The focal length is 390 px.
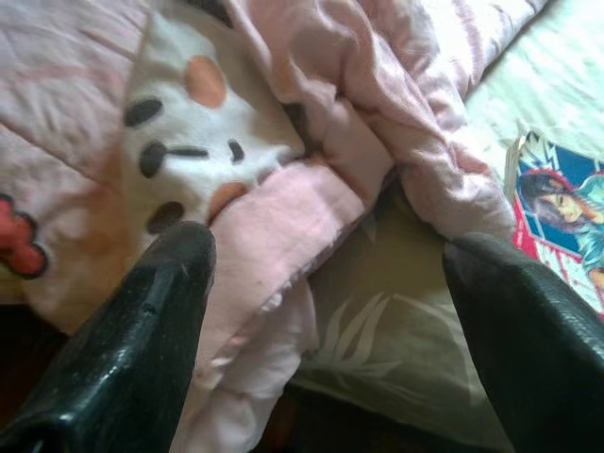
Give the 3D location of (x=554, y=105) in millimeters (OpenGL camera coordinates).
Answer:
(244, 121, -373)

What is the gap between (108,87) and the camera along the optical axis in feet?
0.88

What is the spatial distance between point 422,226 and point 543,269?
20.8 centimetres

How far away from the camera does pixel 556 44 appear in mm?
419

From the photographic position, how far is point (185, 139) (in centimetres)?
20.3

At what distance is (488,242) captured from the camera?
86 millimetres

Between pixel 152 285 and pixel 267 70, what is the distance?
0.599 ft

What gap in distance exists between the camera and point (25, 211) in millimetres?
236

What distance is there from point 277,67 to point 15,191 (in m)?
0.18

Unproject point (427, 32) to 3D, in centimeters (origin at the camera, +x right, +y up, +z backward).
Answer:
(8.9, 14.4, -27.9)

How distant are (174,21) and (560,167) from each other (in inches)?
12.29

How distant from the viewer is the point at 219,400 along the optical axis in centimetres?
20.4

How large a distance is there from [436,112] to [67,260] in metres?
0.27

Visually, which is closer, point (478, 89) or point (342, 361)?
point (342, 361)

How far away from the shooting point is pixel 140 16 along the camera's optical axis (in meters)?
0.29

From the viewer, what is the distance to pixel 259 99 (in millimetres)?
227

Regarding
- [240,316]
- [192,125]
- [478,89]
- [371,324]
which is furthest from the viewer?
[478,89]

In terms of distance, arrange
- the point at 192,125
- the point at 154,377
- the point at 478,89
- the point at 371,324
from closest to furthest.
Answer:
the point at 154,377
the point at 192,125
the point at 371,324
the point at 478,89

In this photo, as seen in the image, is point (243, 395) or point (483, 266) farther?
point (243, 395)

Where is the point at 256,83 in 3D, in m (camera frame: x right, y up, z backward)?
(-0.030, 0.086, -0.227)

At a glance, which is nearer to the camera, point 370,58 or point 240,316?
point 240,316

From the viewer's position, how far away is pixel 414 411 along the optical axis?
31.7 centimetres

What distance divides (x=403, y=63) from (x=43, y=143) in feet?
0.83
